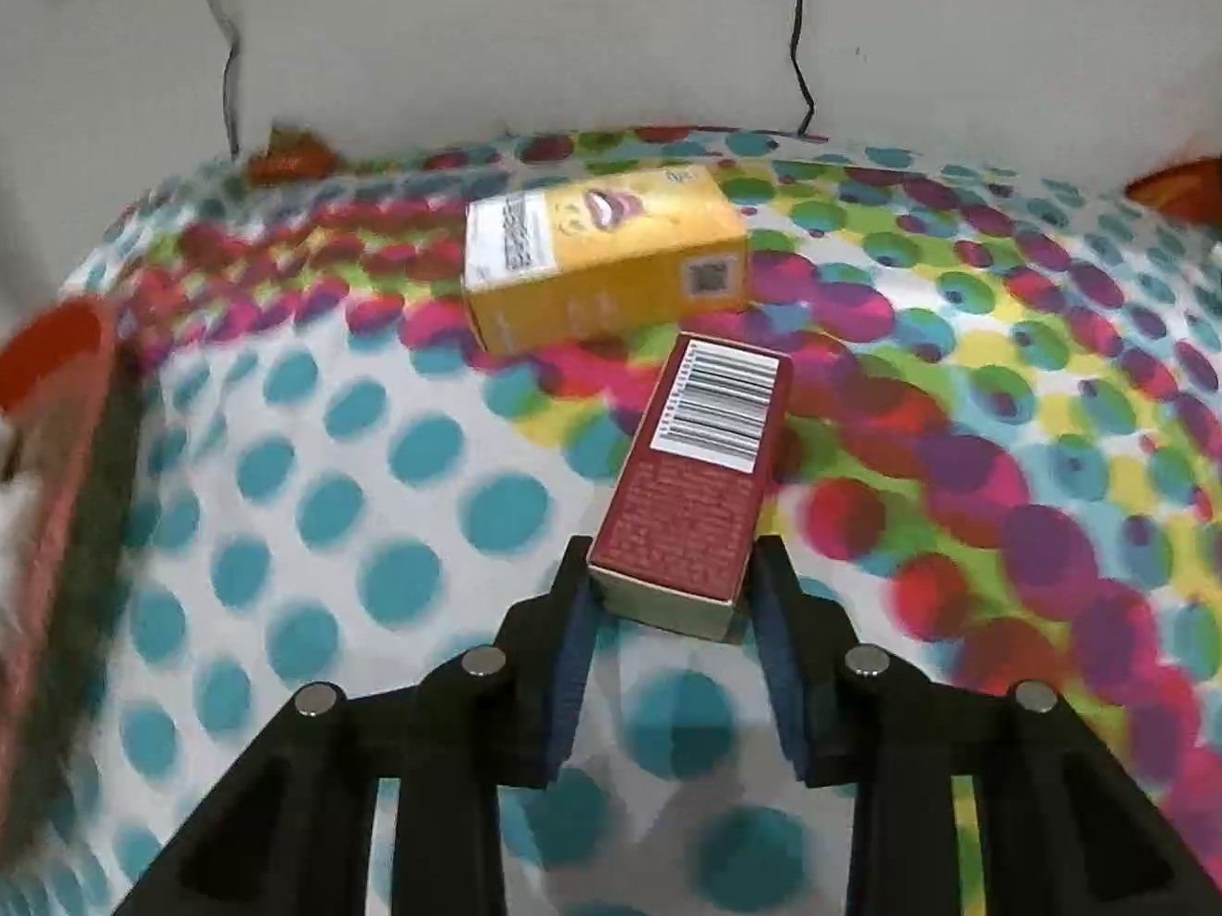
In image terms, the vertical direction the yellow carton at (605, 260) must move to reach the dark red carton at (698, 478) is down.
Horizontal move in the image needed to bring the yellow carton at (605, 260) to the spotted cloth at (312, 502): left.
To reach the dark red carton at (698, 478), the spotted cloth at (312, 502) would have to move horizontally in the image, toward the right.
In image terms, the vertical direction the spotted cloth at (312, 502) must move to reach the yellow carton at (605, 260) is up.
the dark red carton at (698, 478) is the destination; in depth from the camera, the yellow carton at (605, 260) goes closer
